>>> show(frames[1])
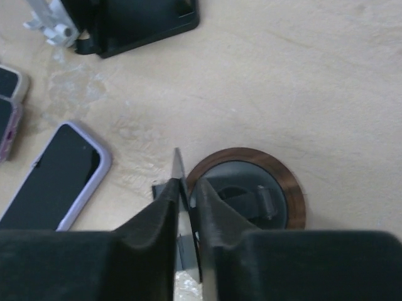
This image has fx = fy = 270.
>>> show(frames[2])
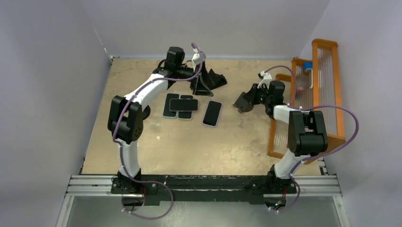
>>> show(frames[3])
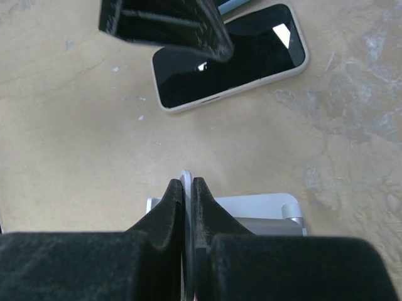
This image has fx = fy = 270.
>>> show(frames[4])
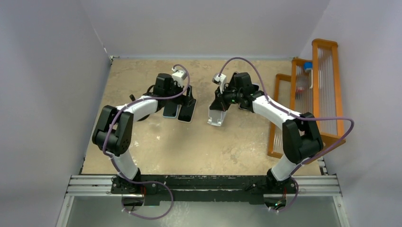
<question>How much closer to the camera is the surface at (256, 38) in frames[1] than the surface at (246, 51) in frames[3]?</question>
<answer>4.0 cm</answer>
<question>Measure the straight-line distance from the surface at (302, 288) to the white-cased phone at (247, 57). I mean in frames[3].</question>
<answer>25.9 cm</answer>
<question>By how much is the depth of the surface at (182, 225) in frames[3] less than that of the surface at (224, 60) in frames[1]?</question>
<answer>13.9 cm</answer>
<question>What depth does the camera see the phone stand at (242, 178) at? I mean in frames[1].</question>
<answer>18.8 cm</answer>
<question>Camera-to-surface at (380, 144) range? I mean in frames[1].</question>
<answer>18.1 cm</answer>
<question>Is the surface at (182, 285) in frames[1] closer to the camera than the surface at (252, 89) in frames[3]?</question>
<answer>yes</answer>
